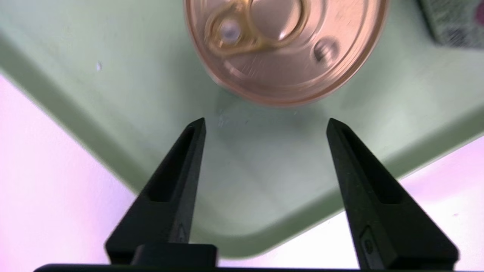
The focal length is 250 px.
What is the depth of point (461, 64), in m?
0.12
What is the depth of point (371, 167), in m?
0.09
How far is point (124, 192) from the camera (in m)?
0.15
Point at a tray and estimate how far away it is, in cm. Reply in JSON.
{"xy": [100, 59], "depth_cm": 11.6}
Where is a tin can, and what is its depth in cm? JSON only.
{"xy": [283, 48], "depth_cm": 11.6}
